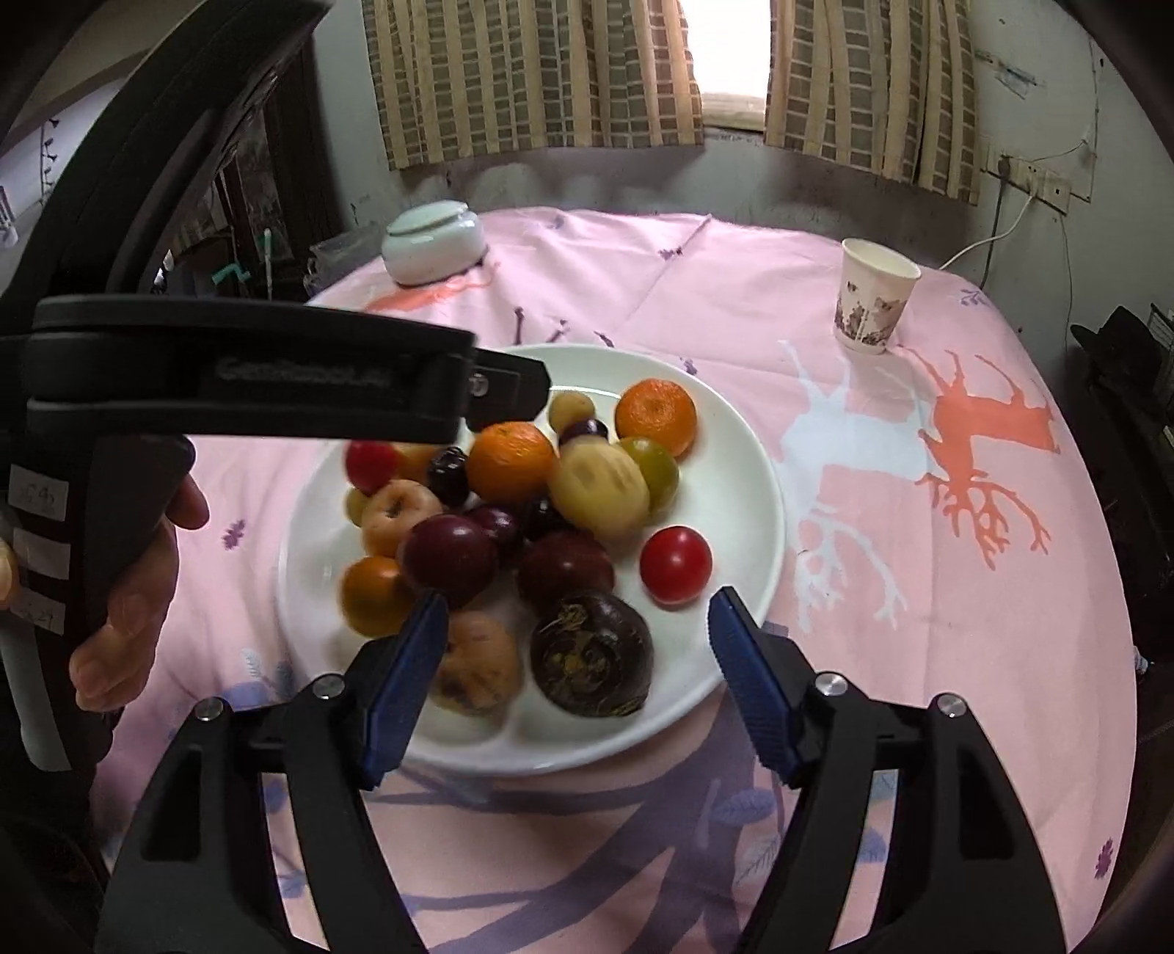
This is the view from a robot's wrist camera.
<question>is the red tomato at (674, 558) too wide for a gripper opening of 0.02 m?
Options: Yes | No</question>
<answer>Yes</answer>
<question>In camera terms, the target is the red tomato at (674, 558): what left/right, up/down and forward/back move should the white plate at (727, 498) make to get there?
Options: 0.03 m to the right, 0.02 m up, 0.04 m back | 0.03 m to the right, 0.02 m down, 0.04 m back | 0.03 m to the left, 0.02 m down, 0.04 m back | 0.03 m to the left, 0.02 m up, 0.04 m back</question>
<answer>0.03 m to the left, 0.02 m down, 0.04 m back</answer>
